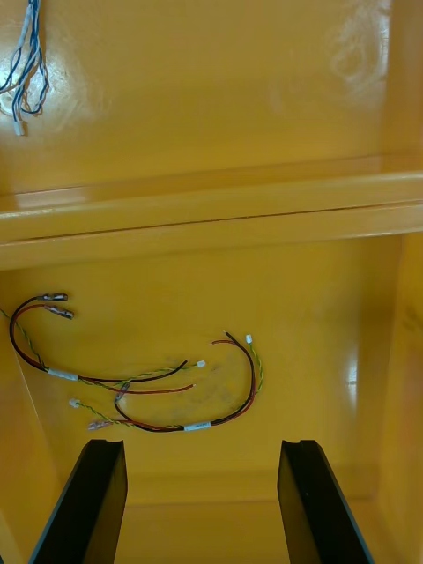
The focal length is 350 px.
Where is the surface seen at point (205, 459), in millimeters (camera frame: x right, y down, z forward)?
(2, 162, 315)

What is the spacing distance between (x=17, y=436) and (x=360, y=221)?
0.299m

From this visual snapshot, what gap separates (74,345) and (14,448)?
9.8cm

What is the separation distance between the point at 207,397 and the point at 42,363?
0.138 m

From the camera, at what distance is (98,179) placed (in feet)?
0.755

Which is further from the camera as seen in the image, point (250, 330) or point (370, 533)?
point (370, 533)

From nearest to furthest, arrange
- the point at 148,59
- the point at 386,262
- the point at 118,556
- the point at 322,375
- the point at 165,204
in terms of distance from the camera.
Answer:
the point at 165,204, the point at 148,59, the point at 386,262, the point at 322,375, the point at 118,556

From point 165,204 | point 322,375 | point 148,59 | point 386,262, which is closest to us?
point 165,204

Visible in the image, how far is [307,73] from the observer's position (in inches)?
8.03

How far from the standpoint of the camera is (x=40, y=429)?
308 millimetres

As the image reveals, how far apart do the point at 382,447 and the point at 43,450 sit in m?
0.303

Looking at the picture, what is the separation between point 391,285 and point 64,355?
25.7cm

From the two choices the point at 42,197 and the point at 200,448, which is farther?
the point at 200,448

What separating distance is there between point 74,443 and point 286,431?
0.628 feet

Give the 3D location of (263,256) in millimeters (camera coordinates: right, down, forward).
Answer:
(42, -18, 246)

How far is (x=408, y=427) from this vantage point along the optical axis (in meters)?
0.258

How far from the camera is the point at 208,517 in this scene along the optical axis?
1.067 ft

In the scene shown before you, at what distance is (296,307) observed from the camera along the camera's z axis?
259mm

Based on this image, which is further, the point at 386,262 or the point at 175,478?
the point at 175,478

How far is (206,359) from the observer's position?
27.7 centimetres

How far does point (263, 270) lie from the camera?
0.249 metres

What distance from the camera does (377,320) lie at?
261mm

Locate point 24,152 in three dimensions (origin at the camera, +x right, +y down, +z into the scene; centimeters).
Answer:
(-11.7, -8.4, 22.5)
